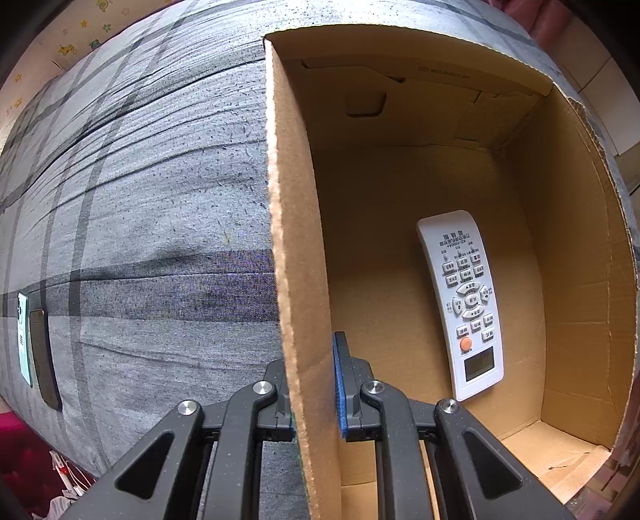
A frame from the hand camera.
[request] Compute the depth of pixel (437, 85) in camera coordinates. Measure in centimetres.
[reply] 11.5 cm
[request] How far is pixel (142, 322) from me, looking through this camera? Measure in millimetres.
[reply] 175 mm
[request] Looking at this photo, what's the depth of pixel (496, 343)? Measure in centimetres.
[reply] 13.9 cm
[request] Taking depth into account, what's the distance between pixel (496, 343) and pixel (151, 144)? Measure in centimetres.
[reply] 38.1 cm
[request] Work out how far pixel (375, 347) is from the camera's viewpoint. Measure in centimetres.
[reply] 16.1 cm
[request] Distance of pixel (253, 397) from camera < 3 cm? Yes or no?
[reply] no
